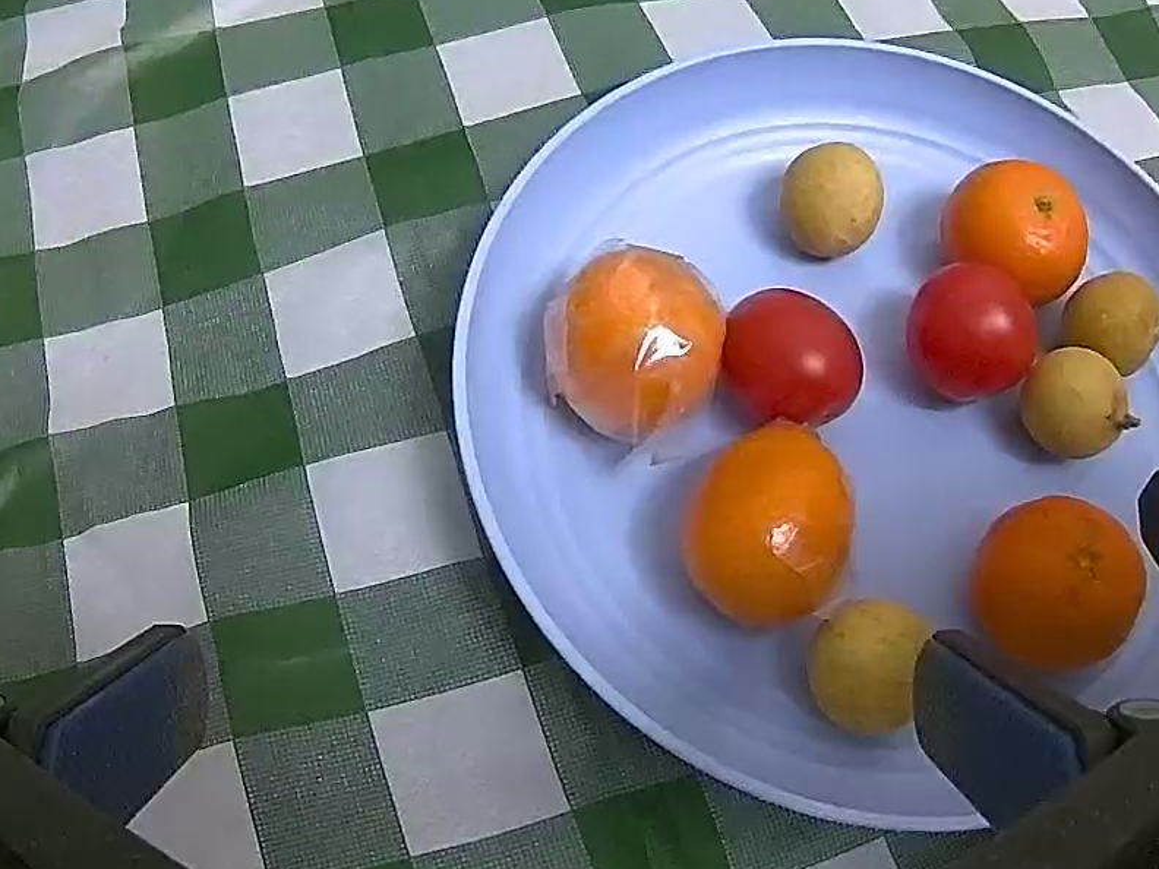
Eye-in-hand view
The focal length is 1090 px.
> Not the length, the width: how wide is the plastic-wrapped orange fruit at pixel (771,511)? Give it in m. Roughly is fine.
Around 0.03 m.
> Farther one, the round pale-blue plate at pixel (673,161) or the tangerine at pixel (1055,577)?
The round pale-blue plate.
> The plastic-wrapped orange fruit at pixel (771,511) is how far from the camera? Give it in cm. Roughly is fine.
Around 20 cm.
